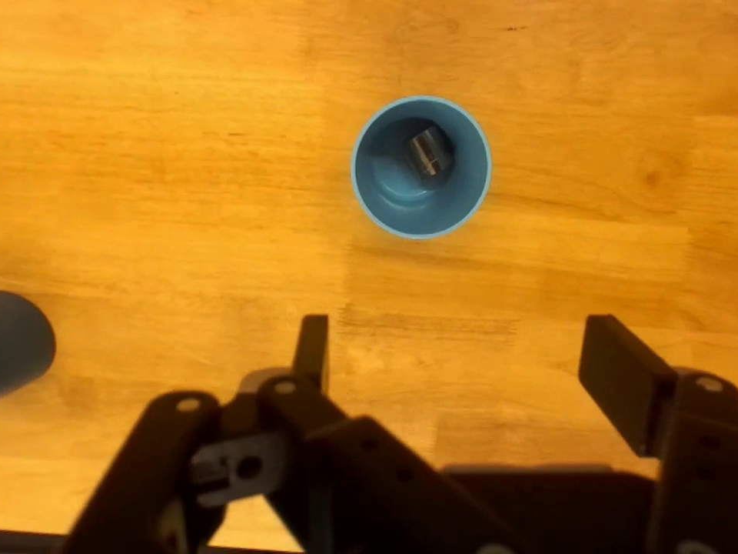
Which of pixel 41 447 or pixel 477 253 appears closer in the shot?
pixel 477 253

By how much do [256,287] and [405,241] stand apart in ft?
0.374

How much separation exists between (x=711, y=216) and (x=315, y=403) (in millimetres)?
389

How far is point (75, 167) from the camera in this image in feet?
1.283

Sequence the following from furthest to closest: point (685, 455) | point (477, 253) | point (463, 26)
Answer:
1. point (477, 253)
2. point (463, 26)
3. point (685, 455)

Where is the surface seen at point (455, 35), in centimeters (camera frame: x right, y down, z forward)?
(5.6, -15.8, 36.9)

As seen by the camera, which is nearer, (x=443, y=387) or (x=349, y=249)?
(x=349, y=249)

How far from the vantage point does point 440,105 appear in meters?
0.302

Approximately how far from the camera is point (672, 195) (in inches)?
15.56

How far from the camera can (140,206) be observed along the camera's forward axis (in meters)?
0.398

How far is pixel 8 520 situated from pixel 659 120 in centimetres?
58.8

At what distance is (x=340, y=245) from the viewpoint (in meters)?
0.405

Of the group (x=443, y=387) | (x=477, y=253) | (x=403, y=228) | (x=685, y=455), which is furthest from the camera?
(x=443, y=387)

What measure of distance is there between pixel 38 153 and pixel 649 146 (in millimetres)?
420

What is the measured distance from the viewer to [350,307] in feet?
1.366

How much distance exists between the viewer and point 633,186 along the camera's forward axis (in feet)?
1.292

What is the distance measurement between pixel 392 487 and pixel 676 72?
15.44 inches

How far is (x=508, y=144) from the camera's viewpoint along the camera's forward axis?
0.387 metres

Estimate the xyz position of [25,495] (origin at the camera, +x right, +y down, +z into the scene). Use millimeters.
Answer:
(-281, 179, 457)

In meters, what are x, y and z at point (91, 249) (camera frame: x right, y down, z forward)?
(-0.201, -0.020, 0.406)

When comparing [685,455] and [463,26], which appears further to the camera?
[463,26]

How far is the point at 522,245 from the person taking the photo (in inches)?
15.92

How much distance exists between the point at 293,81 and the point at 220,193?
0.092m
